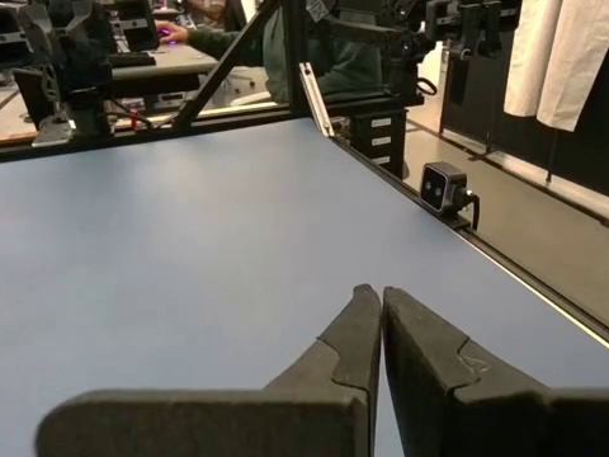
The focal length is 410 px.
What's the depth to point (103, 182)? 58.5 centimeters
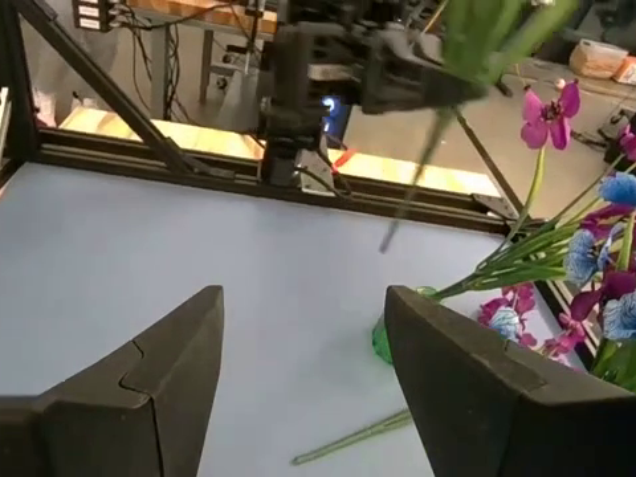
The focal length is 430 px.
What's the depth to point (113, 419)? 4.2 centimeters
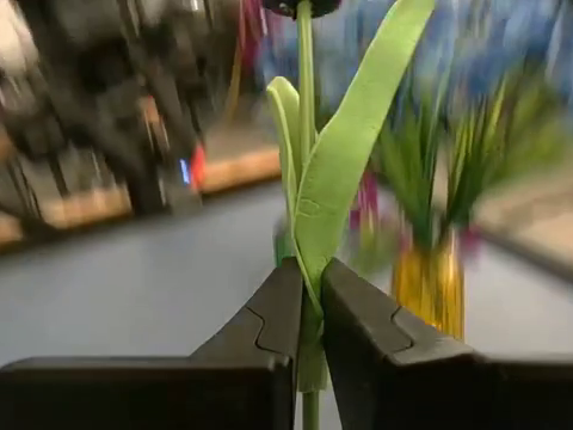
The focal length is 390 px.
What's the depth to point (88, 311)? 44.8 centimeters
